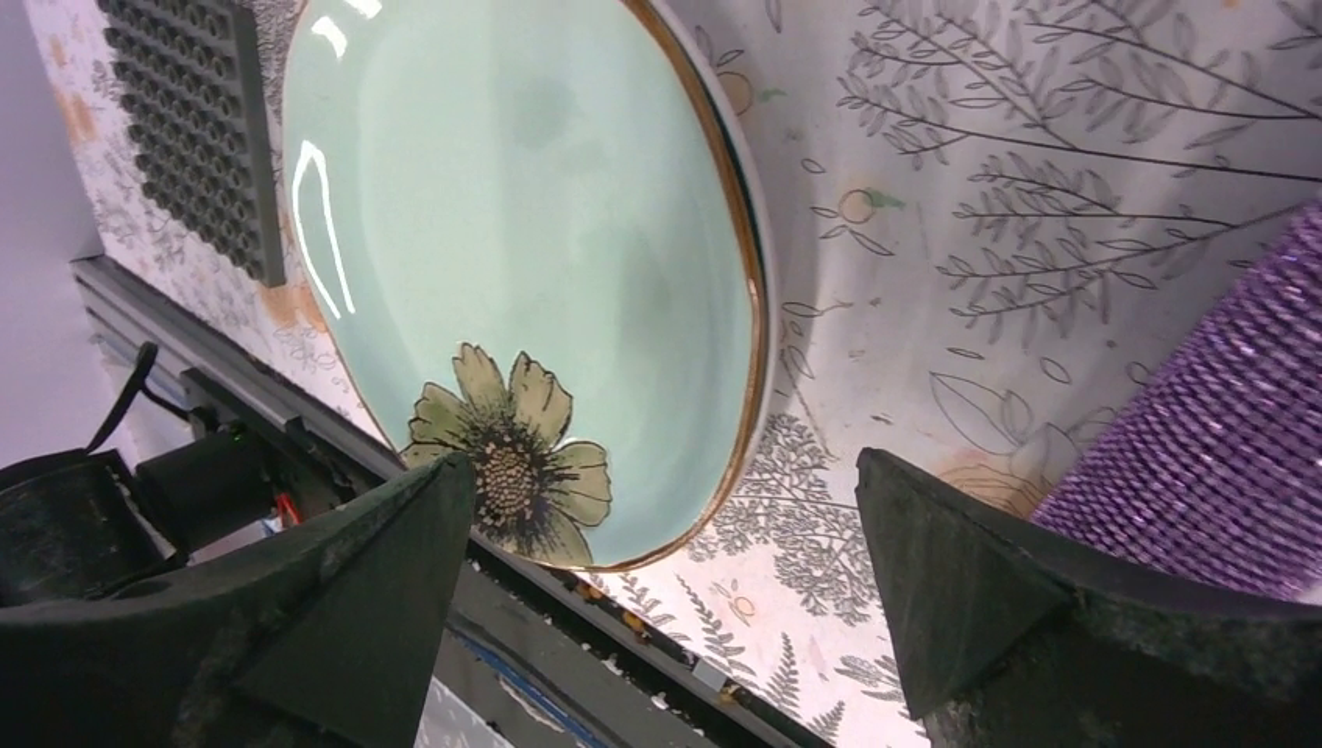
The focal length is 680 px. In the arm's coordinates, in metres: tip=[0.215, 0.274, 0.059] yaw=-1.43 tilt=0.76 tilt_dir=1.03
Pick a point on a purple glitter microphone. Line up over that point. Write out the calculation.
Purple glitter microphone: pixel (1191, 494)
Going straight down, the gripper lands at: (743, 407)
Offset right in the image ≈ 0.092 m
Offset up in the image ≈ 0.016 m, after correcting for the viewing angle (in raw pixels, the point is below the landing spot)
Image right, in the arm's axes = (cos(yaw), sin(yaw)) = (cos(-1.43), sin(-1.43)) = (0.140, -0.990)
Image up, in the arm's axes = (-sin(yaw), cos(yaw)) = (0.990, 0.140)
Move = offset right × image right + offset up × image up = 0.092 × (0.140, -0.990) + 0.016 × (0.990, 0.140) = (0.029, -0.089) m
Target = tip + move = (0.215, 0.274) + (0.029, -0.089) = (0.244, 0.185) m
Length of the move = √(0.029² + (-0.089)²) = 0.094 m
Lined up before moving (within 0.02 m)? 0.094 ≥ 0.02, so no
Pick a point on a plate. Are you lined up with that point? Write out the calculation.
Plate: pixel (526, 198)
Going straight down, the gripper lands at: (743, 407)
Offset right in the image ≈ -0.086 m
Offset up in the image ≈ 0.043 m
Image right, in the arm's axes = (cos(yaw), sin(yaw)) = (cos(-1.43), sin(-1.43)) = (0.140, -0.990)
Image up, in the arm's axes = (-sin(yaw), cos(yaw)) = (0.990, 0.140)
Move = offset right × image right + offset up × image up = -0.086 × (0.140, -0.990) + 0.043 × (0.990, 0.140) = (0.031, 0.091) m
Target = tip + move = (0.215, 0.274) + (0.031, 0.091) = (0.246, 0.365) m
Length of the move = √(0.031² + 0.091²) = 0.096 m
Lined up (within 0.02 m)? 0.096 ≥ 0.02, so no
